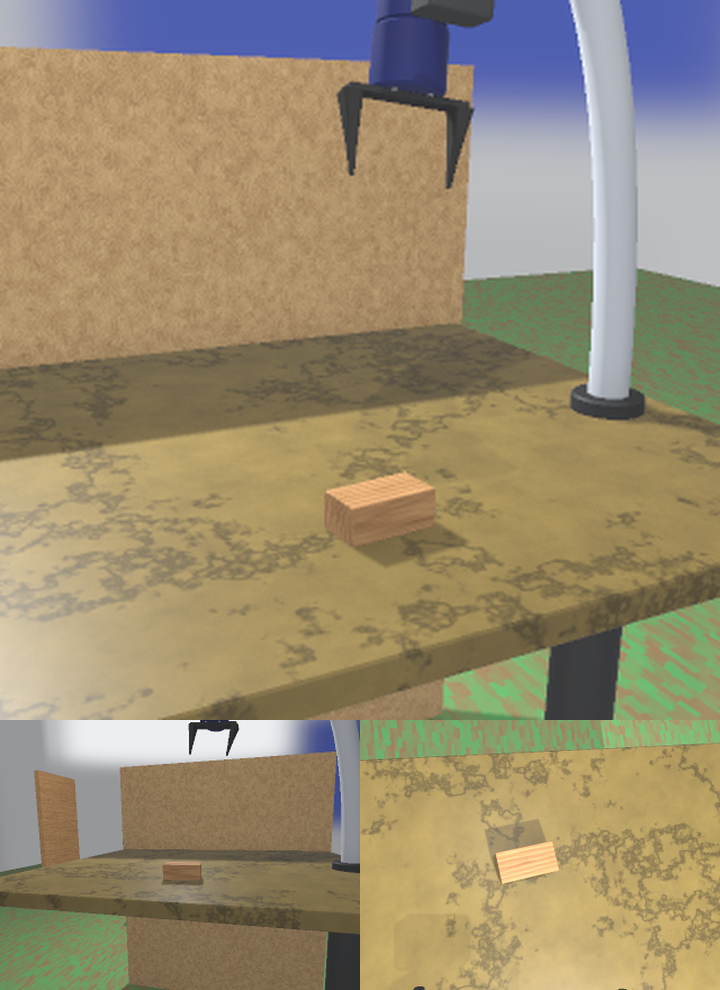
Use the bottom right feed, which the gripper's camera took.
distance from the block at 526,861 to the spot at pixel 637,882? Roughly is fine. Close to 199 mm.
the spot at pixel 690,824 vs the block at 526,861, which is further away The more distant is the spot at pixel 690,824.
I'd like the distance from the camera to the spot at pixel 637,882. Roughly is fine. 462 mm, roughly.
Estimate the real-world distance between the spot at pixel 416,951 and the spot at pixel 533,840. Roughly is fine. Approximately 237 mm.
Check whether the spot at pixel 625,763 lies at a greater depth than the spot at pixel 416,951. yes
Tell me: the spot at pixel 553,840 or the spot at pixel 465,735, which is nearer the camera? The spot at pixel 553,840 sits closer.
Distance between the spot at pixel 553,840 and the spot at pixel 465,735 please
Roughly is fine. About 979 mm apart.
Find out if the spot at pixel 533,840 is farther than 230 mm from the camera yes
